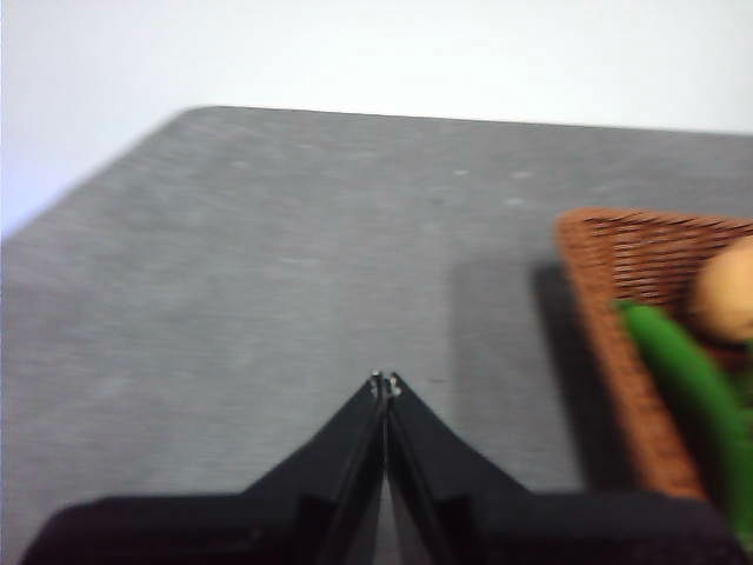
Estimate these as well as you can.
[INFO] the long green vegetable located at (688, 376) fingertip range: 202 millimetres
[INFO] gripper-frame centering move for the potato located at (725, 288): 190 millimetres right, then 38 millimetres down
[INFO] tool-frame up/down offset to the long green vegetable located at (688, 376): 63 millimetres down
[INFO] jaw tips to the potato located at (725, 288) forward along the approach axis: 177 millimetres
